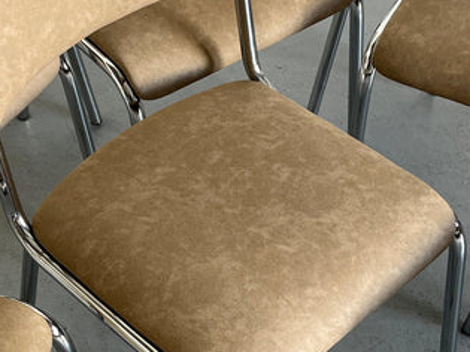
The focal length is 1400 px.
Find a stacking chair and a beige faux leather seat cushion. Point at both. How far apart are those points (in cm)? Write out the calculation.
Stacking chair: pixel (203, 170), depth ≈ 154.7 cm
Beige faux leather seat cushion: pixel (243, 236), depth ≈ 147.4 cm
Offset in the image plane ≈ 8.3 cm
Depth offset = 154.7 - 147.4 = 7.3 cm
Distance = sqrt(offset in the image plane^2 + depth offset^2) = sqrt(8.3^2 + 7.3^2) = 11.1 cm
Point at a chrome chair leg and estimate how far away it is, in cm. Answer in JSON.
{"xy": [449, 330], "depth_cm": 163.2}
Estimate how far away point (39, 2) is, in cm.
146.2
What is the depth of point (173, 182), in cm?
153.6
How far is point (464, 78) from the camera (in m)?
1.67
